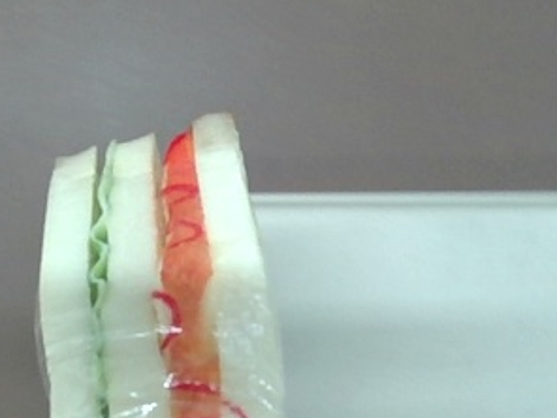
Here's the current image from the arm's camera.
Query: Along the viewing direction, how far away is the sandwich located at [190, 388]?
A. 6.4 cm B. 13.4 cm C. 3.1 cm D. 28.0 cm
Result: B. 13.4 cm
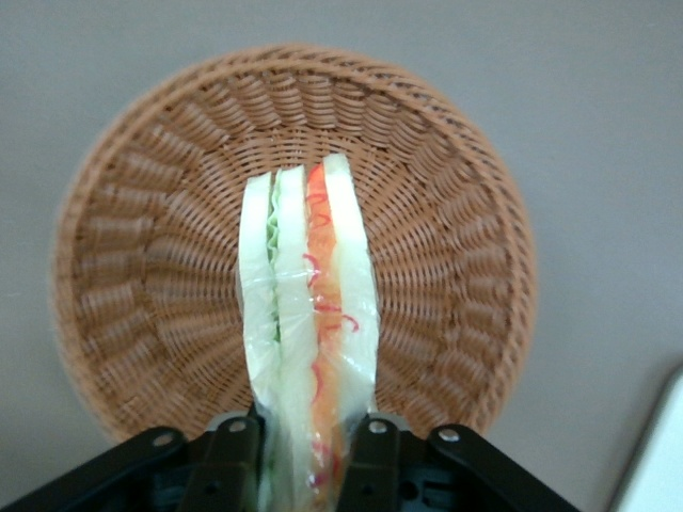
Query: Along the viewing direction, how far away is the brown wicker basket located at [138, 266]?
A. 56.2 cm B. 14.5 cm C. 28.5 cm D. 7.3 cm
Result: C. 28.5 cm
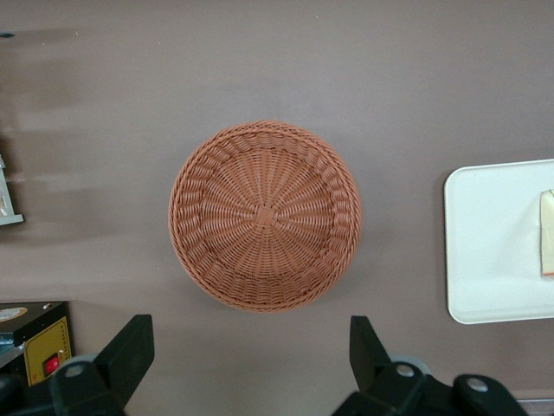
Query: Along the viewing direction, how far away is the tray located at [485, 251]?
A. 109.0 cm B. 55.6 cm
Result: B. 55.6 cm
